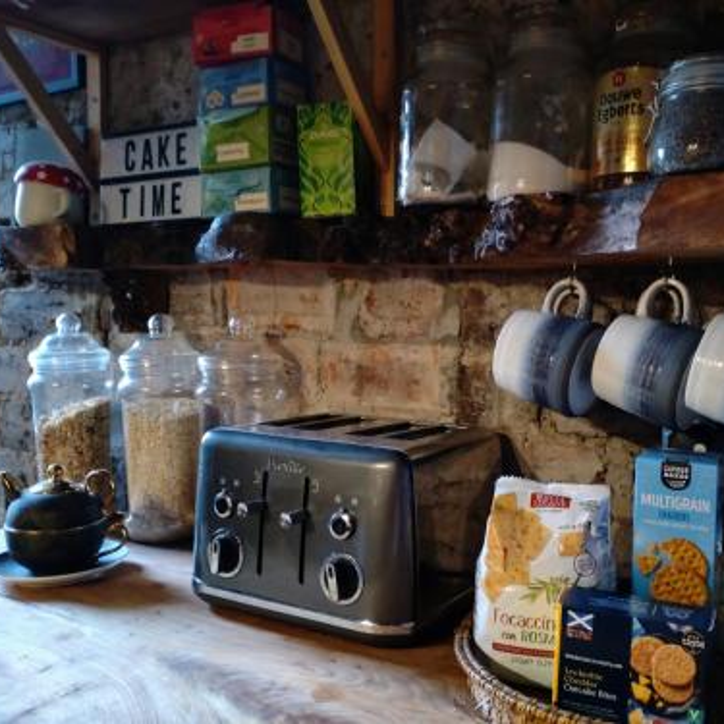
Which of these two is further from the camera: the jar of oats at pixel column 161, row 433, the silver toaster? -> The jar of oats
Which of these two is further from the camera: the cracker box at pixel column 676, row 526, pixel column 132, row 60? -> Pixel column 132, row 60
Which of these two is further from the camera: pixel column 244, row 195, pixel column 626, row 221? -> Pixel column 244, row 195
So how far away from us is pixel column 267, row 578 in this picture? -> 109.5 cm
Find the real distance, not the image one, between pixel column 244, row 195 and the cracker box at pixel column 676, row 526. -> 73.5 cm
